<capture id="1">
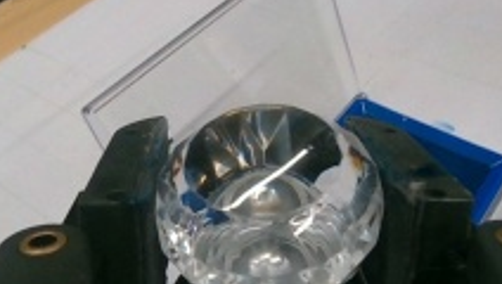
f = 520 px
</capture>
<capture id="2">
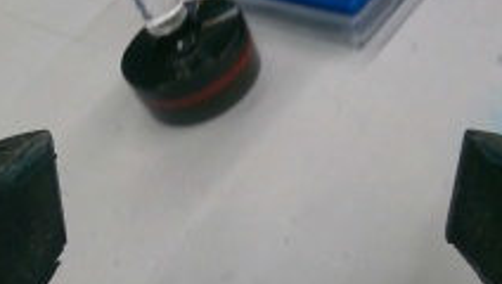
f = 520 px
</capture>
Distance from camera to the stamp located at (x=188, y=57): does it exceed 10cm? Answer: yes
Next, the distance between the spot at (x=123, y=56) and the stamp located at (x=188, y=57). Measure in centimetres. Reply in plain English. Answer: The distance of the spot at (x=123, y=56) from the stamp located at (x=188, y=57) is about 3.3cm.
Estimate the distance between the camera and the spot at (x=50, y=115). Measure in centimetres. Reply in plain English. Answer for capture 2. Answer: Measured from the camera, the spot at (x=50, y=115) is 24.5cm away.
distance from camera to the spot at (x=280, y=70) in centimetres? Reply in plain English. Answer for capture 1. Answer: Looking through the camera, the spot at (x=280, y=70) is about 23.9cm away.
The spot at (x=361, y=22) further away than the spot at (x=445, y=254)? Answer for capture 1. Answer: yes
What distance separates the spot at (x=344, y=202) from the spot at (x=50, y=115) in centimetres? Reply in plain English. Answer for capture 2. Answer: In the real scene, the spot at (x=344, y=202) and the spot at (x=50, y=115) are separated by 15.6cm, point to point.
